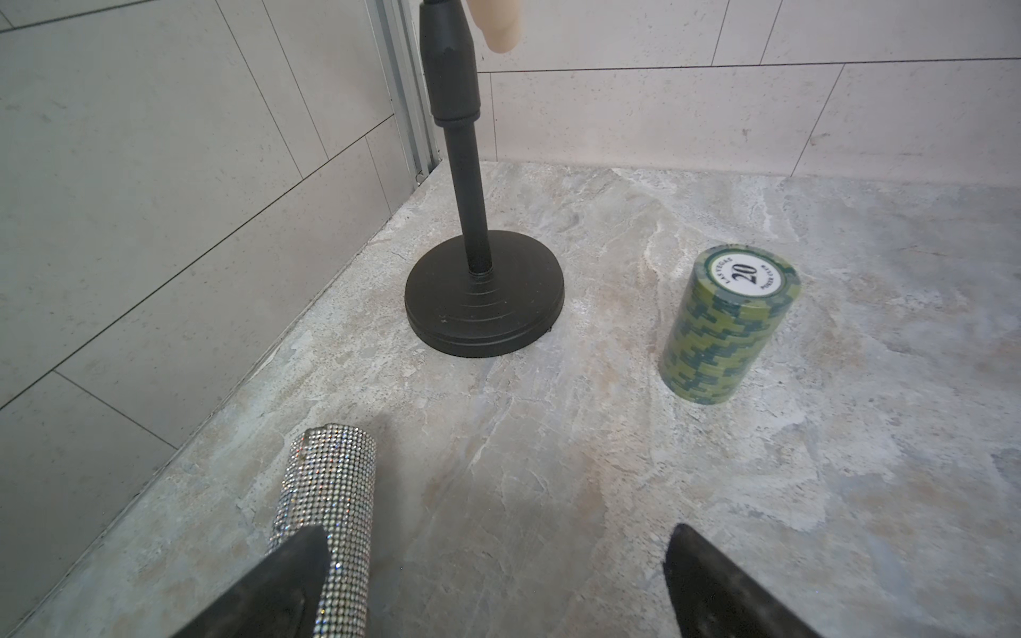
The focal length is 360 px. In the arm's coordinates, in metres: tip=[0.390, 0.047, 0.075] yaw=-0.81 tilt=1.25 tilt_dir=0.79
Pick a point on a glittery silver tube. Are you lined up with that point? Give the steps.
Glittery silver tube: at (328, 508)
Going straight down, the gripper lands at: (513, 593)
Offset right in the image ≈ -0.071 m
Offset up in the image ≈ 0.022 m
Image right, in the arm's axes = (cos(yaw), sin(yaw)) = (cos(-0.81), sin(-0.81)) = (0.689, -0.724)
Image up, in the arm's axes = (-sin(yaw), cos(yaw)) = (0.724, 0.689)
Move = offset right × image right + offset up × image up = -0.071 × (0.689, -0.724) + 0.022 × (0.724, 0.689) = (-0.033, 0.067) m
Target = tip + move = (0.390, 0.047) + (-0.033, 0.067) = (0.357, 0.114) m
Length of the move = √((-0.033)² + 0.067²) = 0.075 m
Lined up (within 0.02 m)? 0.075 ≥ 0.02, so no
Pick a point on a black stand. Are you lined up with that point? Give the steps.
Black stand: at (483, 293)
Going straight down, the gripper lands at: (513, 593)
Offset right in the image ≈ -0.014 m
Offset up in the image ≈ 0.154 m
Image right, in the arm's axes = (cos(yaw), sin(yaw)) = (cos(-0.81), sin(-0.81)) = (0.689, -0.724)
Image up, in the arm's axes = (-sin(yaw), cos(yaw)) = (0.724, 0.689)
Move = offset right × image right + offset up × image up = -0.014 × (0.689, -0.724) + 0.154 × (0.724, 0.689) = (0.102, 0.116) m
Target = tip + move = (0.390, 0.047) + (0.102, 0.116) = (0.492, 0.163) m
Length of the move = √(0.102² + 0.116²) = 0.154 m
Lined up (within 0.02 m)? 0.154 ≥ 0.02, so no
